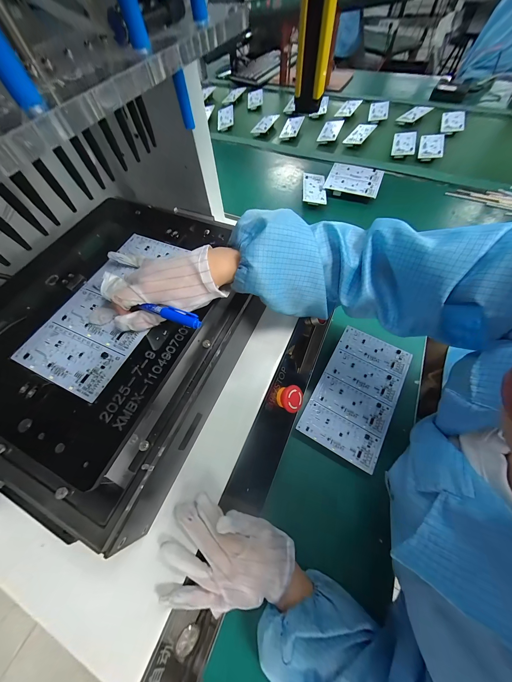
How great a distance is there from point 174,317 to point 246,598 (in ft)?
0.994

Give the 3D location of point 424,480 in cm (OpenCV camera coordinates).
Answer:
(16.3, 13.4, 21.8)

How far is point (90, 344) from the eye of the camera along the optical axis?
0.261 metres

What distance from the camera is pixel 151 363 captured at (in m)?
0.246

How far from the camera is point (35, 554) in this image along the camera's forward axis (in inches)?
10.18

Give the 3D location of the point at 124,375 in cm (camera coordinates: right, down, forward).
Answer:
(-14.1, 3.7, 24.2)

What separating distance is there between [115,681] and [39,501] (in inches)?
7.19

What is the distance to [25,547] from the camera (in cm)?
26.2

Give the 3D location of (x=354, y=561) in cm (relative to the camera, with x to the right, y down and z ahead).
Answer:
(13.3, 29.7, 30.5)

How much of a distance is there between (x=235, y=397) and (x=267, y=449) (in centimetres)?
8.5

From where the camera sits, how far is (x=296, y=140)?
78.0 cm

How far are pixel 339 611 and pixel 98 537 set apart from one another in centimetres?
26.0

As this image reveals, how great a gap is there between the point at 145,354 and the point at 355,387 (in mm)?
336

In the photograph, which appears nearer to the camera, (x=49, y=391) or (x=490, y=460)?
(x=490, y=460)

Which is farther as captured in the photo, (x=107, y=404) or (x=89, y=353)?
(x=89, y=353)

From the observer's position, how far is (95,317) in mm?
267

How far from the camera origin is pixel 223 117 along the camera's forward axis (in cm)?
70.5

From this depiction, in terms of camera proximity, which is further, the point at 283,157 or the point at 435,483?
the point at 283,157

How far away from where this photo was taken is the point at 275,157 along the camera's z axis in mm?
668

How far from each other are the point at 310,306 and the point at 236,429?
195 millimetres

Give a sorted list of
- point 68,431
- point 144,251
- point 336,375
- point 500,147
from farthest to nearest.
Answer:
point 500,147
point 336,375
point 144,251
point 68,431

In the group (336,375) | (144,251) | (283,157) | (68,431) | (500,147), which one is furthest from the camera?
(500,147)

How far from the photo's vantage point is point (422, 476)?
22.6cm
